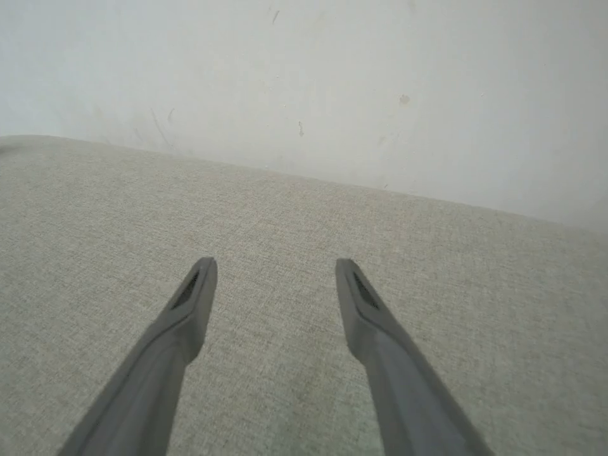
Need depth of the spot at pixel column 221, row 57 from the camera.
403 mm
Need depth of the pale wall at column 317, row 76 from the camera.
372 mm
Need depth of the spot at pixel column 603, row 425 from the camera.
120 mm
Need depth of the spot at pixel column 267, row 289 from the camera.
170 mm
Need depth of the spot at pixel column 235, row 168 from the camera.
326 mm
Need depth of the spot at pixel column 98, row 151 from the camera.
375 mm
